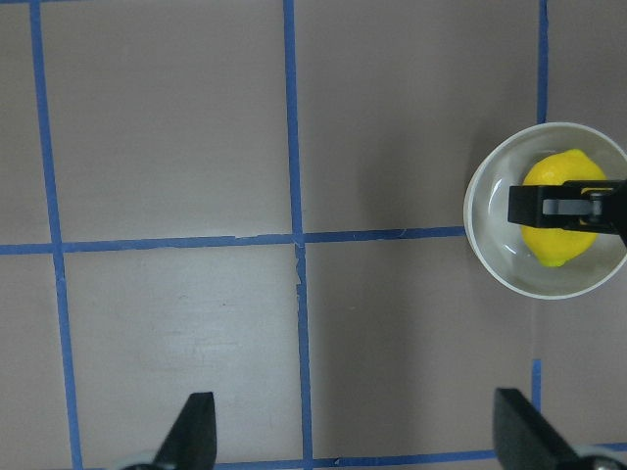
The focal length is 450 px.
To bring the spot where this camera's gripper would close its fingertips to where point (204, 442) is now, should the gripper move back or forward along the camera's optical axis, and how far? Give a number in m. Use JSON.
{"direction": "back", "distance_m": 0.027}

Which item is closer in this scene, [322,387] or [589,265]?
[589,265]

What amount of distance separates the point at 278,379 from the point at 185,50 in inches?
13.42

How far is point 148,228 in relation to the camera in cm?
45.3

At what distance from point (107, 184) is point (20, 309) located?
15.8cm

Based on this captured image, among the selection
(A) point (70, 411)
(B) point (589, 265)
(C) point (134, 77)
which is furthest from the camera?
(A) point (70, 411)

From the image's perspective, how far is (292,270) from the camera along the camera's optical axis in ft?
1.510

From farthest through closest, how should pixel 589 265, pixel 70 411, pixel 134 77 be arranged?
pixel 70 411 > pixel 134 77 > pixel 589 265

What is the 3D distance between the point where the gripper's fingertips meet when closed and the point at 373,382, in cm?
32.9

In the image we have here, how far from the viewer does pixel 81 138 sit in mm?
444

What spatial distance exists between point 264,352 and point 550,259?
28.8cm

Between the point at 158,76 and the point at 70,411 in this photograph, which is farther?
the point at 70,411

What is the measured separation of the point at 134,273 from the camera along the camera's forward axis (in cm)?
45.8

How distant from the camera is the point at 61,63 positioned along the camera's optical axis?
1.435ft

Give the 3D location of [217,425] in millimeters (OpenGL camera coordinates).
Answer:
(-102, -197, -474)

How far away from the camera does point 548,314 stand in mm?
469

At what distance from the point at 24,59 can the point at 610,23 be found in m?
0.572

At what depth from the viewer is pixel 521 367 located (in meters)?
0.473

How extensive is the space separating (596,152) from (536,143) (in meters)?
0.049

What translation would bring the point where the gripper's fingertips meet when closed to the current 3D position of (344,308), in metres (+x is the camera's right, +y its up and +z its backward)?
(0.016, -0.016, -0.305)

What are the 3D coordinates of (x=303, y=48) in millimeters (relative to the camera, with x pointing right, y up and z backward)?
(-12, 183, -440)

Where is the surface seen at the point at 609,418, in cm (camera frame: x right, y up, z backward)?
(31.2, -19.3, -48.0)

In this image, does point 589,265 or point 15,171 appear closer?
point 589,265

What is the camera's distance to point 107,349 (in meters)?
0.465

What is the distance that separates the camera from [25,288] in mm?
457

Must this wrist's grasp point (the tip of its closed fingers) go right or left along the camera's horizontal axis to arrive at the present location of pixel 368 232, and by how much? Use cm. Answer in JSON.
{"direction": "right", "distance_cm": 4.1}

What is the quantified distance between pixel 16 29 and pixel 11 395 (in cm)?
36.6
